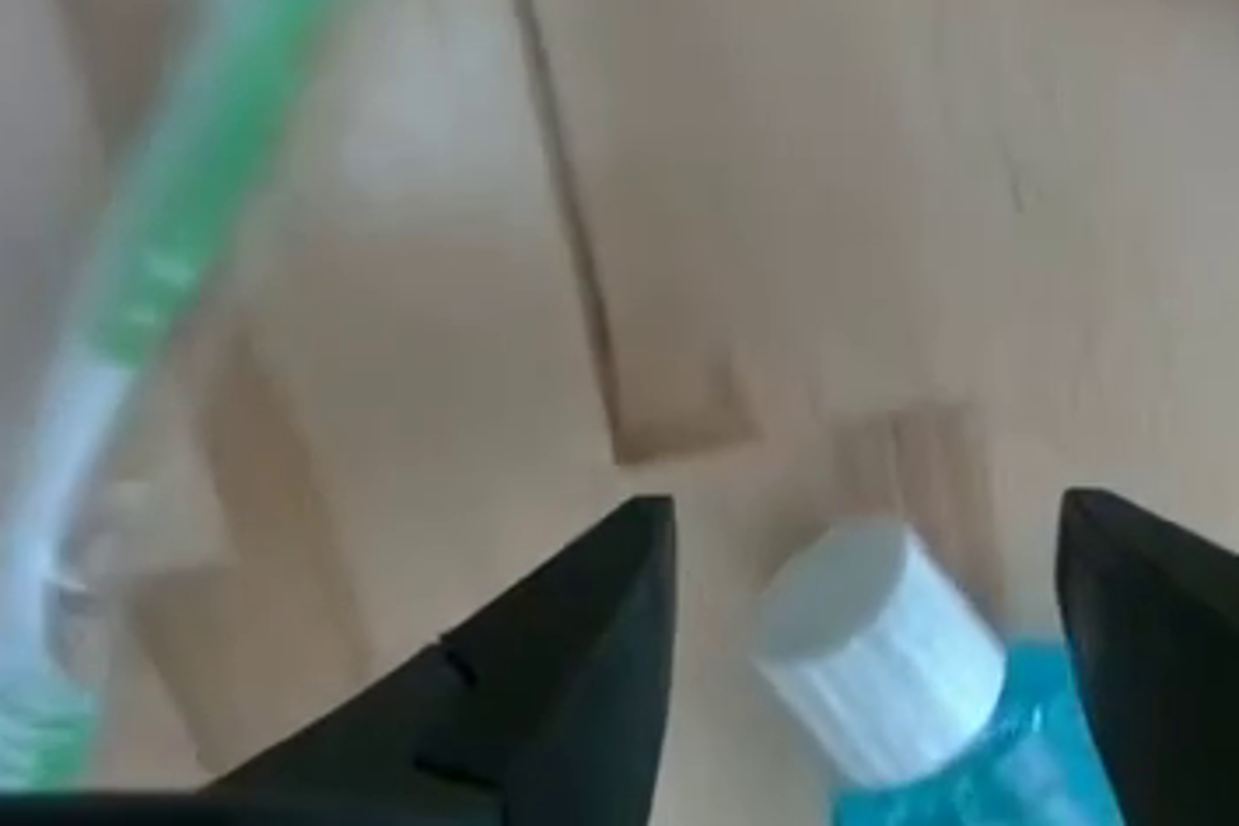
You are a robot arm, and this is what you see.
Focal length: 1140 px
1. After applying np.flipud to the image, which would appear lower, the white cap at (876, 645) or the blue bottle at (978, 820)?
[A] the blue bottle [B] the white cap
[B]
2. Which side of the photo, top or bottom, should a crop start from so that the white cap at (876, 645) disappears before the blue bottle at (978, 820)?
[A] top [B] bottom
[A]
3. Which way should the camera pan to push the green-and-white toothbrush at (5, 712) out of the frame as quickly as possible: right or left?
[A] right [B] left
[A]
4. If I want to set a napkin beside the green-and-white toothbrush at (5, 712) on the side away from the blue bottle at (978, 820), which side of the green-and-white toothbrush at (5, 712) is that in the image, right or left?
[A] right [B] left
[B]
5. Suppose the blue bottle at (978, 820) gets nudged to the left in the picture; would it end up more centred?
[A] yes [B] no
[A]
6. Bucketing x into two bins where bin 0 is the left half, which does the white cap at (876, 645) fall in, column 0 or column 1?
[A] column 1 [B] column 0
[A]
